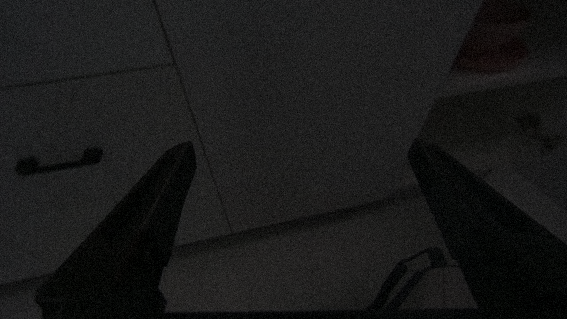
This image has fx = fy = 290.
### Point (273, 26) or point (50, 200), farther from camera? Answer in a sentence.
Point (50, 200) is farther.

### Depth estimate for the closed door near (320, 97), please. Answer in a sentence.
It's about 41.4 centimeters away.

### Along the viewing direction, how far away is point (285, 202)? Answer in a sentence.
It's 61.6 centimeters away.

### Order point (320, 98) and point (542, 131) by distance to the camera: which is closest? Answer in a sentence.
It's point (320, 98).

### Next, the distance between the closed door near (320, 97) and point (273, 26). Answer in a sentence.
They're about 12.9 centimeters apart.

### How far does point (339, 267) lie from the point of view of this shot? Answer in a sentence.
That's 71.5 centimeters.

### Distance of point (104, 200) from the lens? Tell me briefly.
Roughly 47.2 centimeters.

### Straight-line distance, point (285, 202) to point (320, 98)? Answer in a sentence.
That's roughly 27.1 centimeters.

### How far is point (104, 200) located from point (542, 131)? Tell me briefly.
About 93.1 centimeters, straight-line.

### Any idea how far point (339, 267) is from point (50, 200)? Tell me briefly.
~59.9 centimeters

